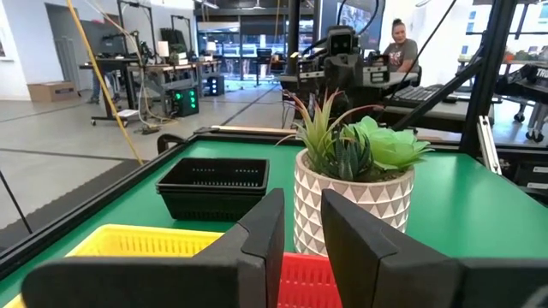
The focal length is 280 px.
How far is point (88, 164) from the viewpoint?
2.769 m

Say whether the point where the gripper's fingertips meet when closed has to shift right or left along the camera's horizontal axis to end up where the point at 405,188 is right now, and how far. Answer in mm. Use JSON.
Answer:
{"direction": "right", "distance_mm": 117}

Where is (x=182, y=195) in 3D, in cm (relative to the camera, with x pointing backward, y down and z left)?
(-39.0, 5.5, 13.2)

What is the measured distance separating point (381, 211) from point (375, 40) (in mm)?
1437

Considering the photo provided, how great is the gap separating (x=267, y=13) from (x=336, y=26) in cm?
519.8

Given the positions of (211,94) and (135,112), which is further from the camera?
(211,94)

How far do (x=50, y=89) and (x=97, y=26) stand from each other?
2.046 meters

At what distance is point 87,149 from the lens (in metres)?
3.198

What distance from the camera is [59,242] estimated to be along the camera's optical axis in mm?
365

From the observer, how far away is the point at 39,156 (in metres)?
2.974

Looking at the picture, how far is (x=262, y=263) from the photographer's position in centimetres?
5.7

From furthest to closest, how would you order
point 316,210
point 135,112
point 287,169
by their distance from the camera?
point 135,112
point 287,169
point 316,210

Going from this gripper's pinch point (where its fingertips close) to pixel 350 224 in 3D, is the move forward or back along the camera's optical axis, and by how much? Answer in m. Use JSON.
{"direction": "back", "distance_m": 0.035}

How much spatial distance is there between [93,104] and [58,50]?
3.633 ft

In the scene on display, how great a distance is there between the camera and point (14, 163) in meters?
2.768

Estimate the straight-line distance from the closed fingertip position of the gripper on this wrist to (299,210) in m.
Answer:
0.209

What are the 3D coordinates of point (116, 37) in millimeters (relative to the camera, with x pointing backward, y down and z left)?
(-4158, -1810, 2413)

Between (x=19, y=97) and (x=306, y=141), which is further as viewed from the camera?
(x=19, y=97)

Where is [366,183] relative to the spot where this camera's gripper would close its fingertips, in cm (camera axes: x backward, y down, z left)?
(-14.9, 0.6, -7.4)

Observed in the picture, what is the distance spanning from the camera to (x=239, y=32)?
16.975ft

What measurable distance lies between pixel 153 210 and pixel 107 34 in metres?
4.689

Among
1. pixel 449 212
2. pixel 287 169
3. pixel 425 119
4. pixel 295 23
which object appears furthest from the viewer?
pixel 295 23

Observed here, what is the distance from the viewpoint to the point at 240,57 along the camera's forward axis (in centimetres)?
528.7

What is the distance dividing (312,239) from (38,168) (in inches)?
131.26

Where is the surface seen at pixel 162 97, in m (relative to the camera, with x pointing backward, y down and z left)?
(-4.669, -1.007, 1.926)

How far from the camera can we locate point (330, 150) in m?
0.289

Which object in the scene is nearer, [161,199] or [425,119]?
[161,199]
